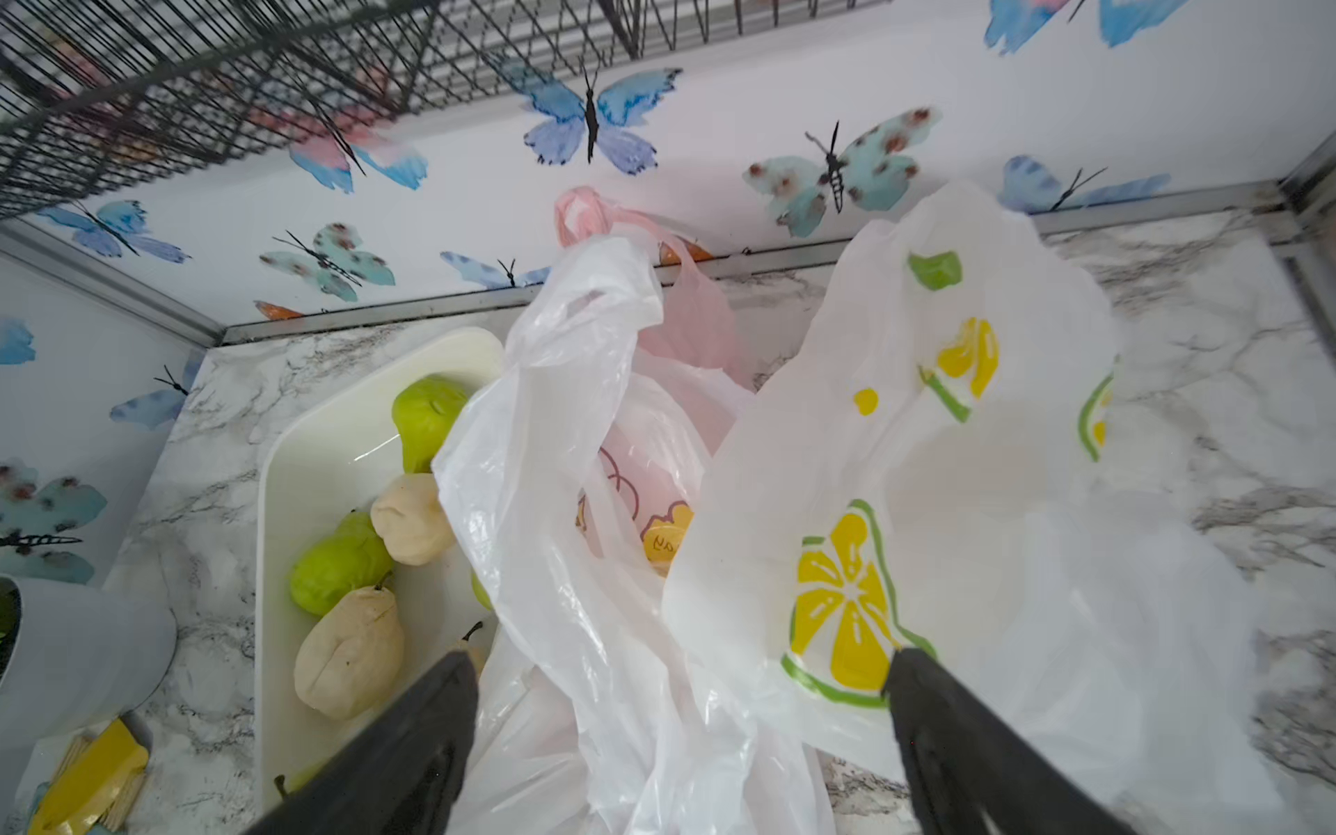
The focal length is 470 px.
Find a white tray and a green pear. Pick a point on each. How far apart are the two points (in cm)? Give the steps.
White tray: at (331, 465), depth: about 45.4 cm
Green pear: at (428, 404), depth: about 40.0 cm
Gap in the image plane: about 13.5 cm
Depth gap = 45.4 - 40.0 = 5.4 cm
Straight-line distance = sqrt(gap in the image plane^2 + depth gap^2) = sqrt(13.5^2 + 5.4^2) = 14.5 cm
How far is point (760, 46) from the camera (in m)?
0.320
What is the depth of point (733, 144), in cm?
38.2
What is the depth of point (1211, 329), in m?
0.341
